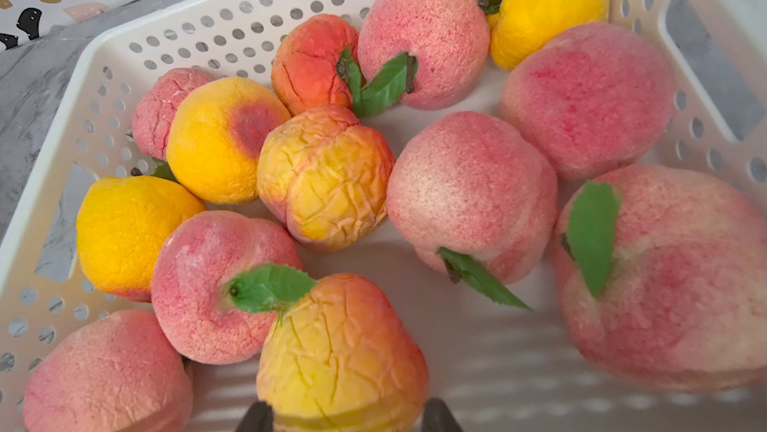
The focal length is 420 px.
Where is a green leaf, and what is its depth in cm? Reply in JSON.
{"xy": [593, 219], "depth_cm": 13.0}
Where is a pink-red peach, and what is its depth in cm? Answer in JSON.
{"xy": [221, 245], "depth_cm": 18.6}
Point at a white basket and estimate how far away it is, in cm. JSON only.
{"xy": [535, 400], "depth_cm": 17.9}
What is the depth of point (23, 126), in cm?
43.2
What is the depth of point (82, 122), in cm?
26.5
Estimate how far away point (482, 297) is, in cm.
20.5
